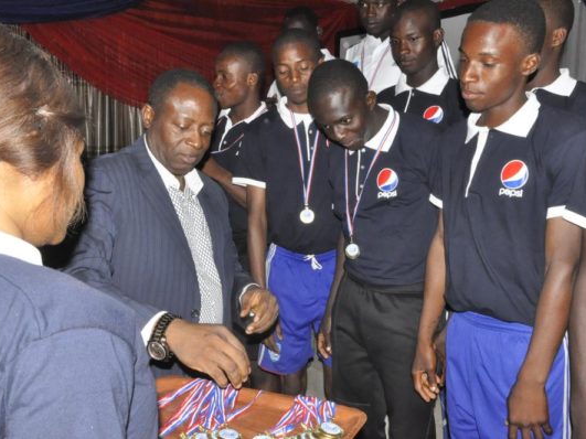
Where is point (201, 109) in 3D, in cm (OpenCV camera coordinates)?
(-33, -39, 212)

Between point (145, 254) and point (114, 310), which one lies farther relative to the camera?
point (145, 254)

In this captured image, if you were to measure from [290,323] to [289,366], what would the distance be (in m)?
0.25

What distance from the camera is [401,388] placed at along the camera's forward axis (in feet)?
8.05

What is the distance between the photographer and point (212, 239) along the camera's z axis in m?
2.12

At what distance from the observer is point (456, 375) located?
207cm

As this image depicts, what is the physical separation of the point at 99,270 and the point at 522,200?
1.30m

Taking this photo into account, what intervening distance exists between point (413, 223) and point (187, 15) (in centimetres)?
492

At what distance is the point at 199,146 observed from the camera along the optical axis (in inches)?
83.3

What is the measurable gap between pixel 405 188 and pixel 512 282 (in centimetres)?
67

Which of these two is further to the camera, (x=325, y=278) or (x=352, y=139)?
(x=325, y=278)

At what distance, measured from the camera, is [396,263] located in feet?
7.95

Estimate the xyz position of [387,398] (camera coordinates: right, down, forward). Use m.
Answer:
(0.40, 0.76, 2.51)

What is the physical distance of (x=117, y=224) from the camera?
6.11 feet

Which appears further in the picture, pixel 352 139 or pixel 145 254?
pixel 352 139

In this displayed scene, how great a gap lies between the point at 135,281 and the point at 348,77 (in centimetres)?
121

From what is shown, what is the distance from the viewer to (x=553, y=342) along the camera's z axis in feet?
5.86

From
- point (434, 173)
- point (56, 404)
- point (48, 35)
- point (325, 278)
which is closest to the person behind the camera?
point (56, 404)

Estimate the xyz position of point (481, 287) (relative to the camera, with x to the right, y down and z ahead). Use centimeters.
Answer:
(62, 22, 194)

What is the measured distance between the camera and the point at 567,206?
175cm

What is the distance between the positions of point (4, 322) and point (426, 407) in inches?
81.7

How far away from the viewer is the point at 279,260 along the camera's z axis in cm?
308

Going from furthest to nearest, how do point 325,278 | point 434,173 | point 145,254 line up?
point 325,278
point 434,173
point 145,254
